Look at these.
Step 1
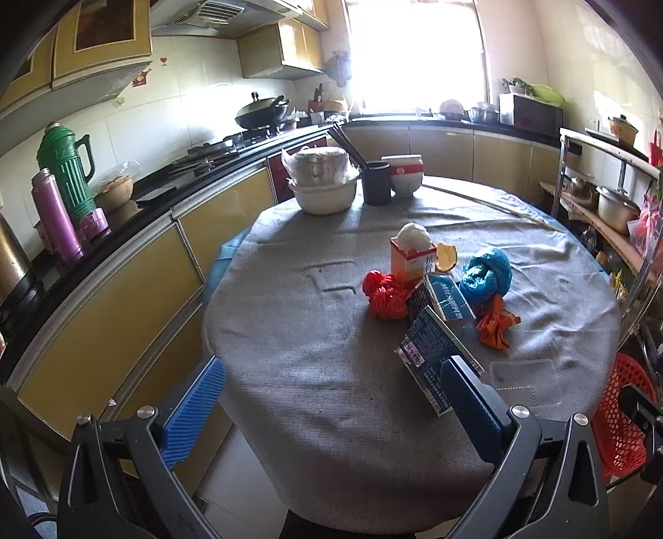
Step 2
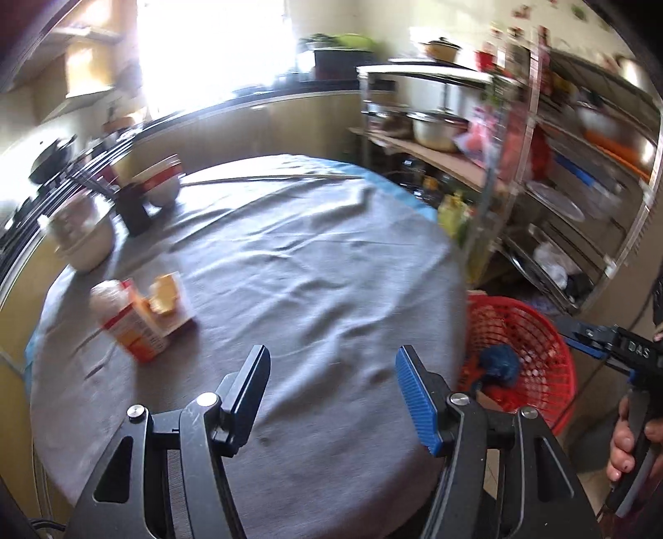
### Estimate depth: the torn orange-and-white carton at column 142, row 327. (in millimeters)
215 mm

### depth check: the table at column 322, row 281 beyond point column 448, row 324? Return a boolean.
true

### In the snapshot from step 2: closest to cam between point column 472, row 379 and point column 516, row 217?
point column 472, row 379

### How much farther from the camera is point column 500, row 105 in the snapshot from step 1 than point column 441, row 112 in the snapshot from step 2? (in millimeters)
573 mm

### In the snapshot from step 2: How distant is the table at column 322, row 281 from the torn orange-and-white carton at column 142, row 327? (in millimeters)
219 mm

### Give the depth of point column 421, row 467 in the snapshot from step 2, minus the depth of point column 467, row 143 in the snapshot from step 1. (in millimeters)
-1094 mm

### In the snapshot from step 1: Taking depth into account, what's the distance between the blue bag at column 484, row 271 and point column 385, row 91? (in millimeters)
2135 mm

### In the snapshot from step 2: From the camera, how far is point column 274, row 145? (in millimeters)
1384 mm

